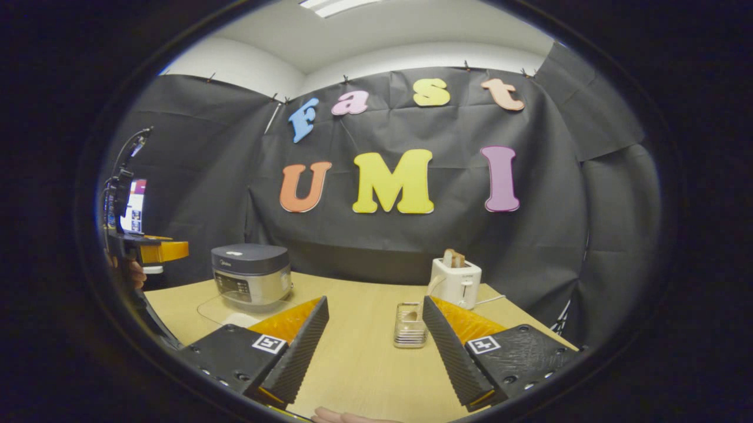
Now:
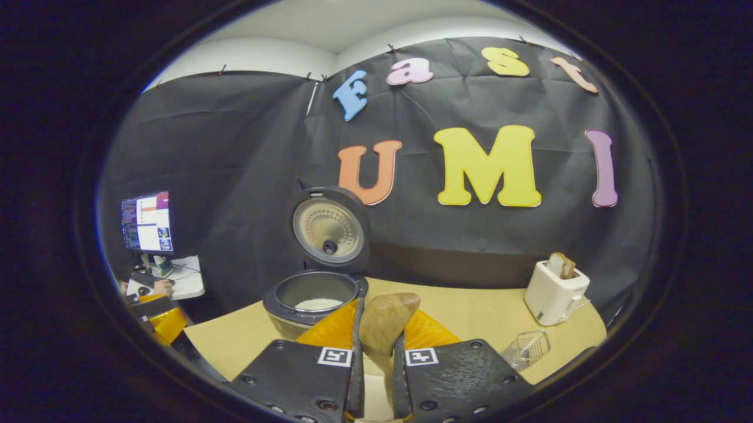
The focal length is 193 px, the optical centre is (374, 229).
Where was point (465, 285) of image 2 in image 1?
[374, 279]
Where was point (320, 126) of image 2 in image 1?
[273, 144]
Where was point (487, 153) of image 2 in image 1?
[391, 172]
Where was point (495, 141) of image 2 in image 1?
[398, 162]
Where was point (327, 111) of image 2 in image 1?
[281, 132]
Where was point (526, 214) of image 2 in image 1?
[422, 219]
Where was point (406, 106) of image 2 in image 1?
[340, 133]
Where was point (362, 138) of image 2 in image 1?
[303, 158]
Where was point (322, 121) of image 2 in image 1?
[275, 140]
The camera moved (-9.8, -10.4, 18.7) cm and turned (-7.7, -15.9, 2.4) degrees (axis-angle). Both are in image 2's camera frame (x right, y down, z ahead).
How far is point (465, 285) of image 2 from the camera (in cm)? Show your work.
In image 1: (374, 279)
Lens distortion: too large to triangulate
Depth by eye ≈ 63.7 cm
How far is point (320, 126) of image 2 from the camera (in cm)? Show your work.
In image 1: (273, 144)
Lens distortion: too large to triangulate
Depth by eye ≈ 97.3 cm
